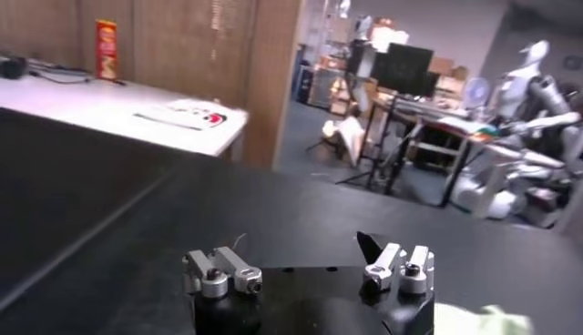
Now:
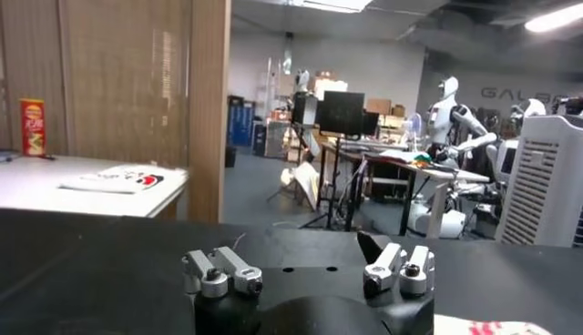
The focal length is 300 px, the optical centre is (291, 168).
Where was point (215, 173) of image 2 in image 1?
[274, 118]
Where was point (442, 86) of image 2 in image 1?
[525, 51]
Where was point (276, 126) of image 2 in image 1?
[324, 74]
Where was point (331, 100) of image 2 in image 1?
[395, 54]
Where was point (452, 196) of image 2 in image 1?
[507, 176]
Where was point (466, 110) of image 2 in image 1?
[549, 83]
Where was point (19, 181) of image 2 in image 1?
[99, 104]
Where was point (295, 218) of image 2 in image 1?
[335, 171]
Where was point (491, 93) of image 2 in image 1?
[575, 64]
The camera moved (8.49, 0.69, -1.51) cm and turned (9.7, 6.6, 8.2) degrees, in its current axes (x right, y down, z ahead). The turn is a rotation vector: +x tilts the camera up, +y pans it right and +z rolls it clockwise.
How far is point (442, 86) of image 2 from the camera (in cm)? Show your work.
In image 1: (525, 51)
Lens distortion: small
With the camera's turn undone = (525, 51) rotated by (-9.7, -6.6, -8.2) degrees = (451, 87)
Parallax in x = 451 − 442 = 9 px, too small to triangulate
Depth ≈ 276.5 cm
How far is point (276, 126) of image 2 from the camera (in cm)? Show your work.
In image 1: (324, 74)
Lens distortion: small
With the camera's turn undone = (324, 74) rotated by (-9.7, -6.6, -8.2) degrees = (279, 126)
Parallax in x = 279 − 276 = 3 px, too small to triangulate
Depth ≈ 650.4 cm
